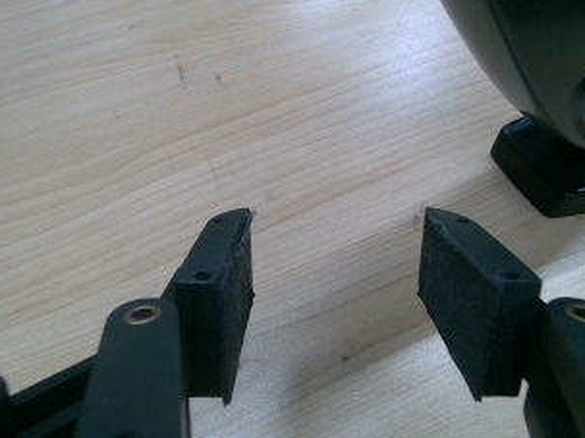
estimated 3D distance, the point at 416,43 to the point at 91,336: 233 mm
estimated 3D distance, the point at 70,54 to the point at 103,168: 124 mm
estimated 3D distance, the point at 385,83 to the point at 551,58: 137 mm
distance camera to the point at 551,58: 102 mm
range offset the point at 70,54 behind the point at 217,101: 47 mm
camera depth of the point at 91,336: 163 mm
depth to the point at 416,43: 252 mm
